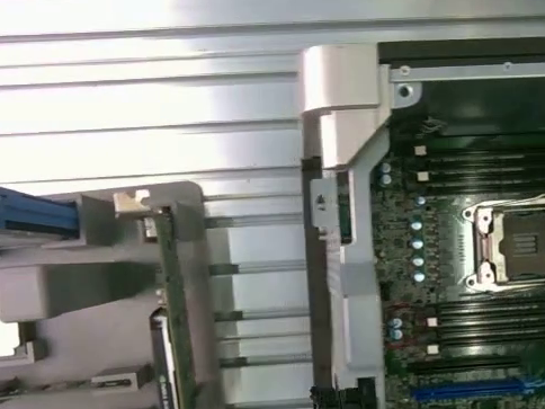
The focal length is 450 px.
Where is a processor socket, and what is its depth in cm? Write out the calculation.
Pixel: (523, 236)
Edge pixels: (521, 199), (526, 288)
Span in pixels = √((526 - 521)² + (288 - 199)²) = 89 px
True span ≈ 7.4 cm
Distance from the camera = focal length × true span / span in pixels = 450 × 7.4 / 89 = 37.4 cm
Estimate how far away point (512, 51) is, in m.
0.211
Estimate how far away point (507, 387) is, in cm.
36.6
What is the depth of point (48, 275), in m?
0.233
